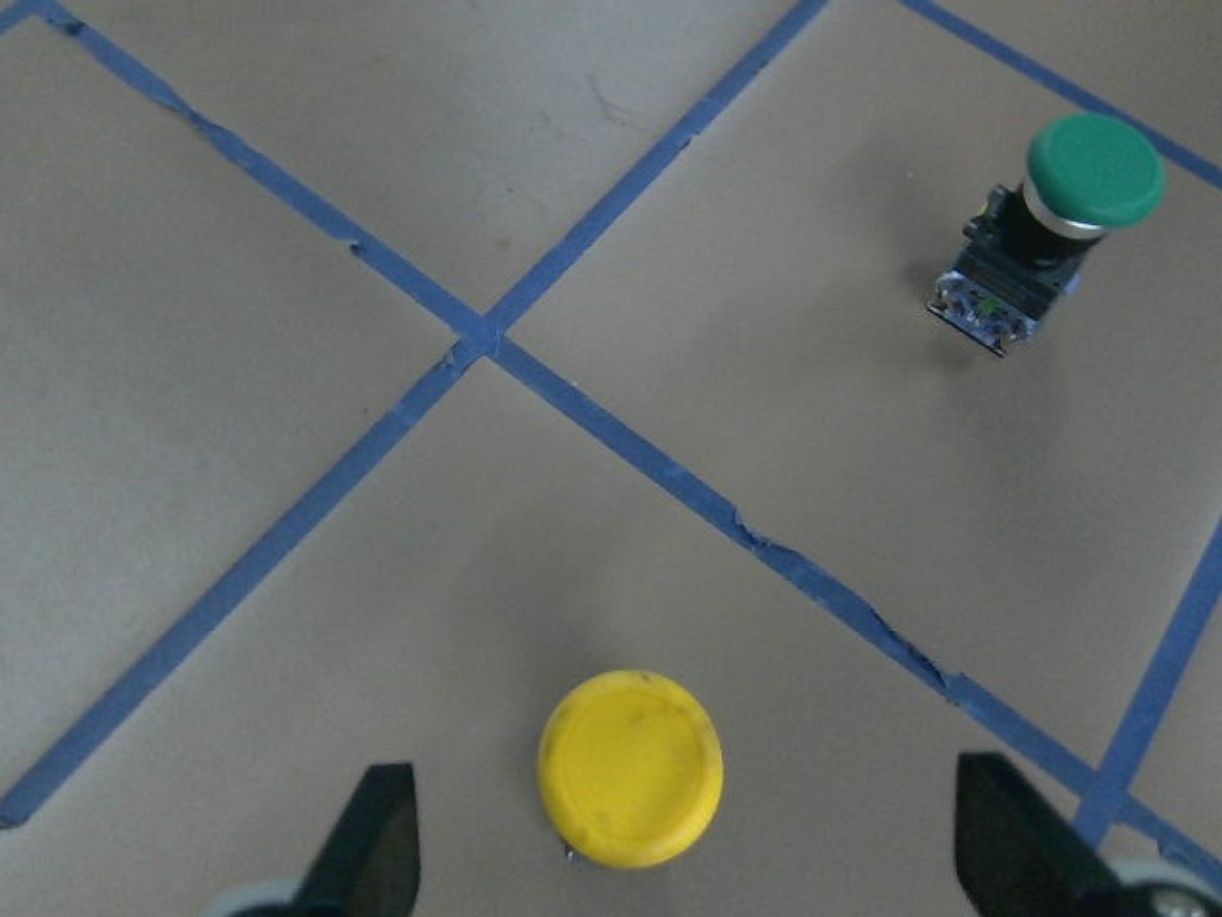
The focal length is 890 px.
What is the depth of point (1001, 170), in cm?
34.0
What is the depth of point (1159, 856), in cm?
25.1
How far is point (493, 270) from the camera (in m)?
0.313
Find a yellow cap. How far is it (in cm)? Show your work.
Position in the image: (631, 753)
Edges: (631, 671), (631, 866)
Size in the image = 866 − 671 = 195 px
Actual size ≈ 3.8 cm
Depth = focal length × actual size / size in the image = 890 × 3.8 / 195 = 17.3 cm
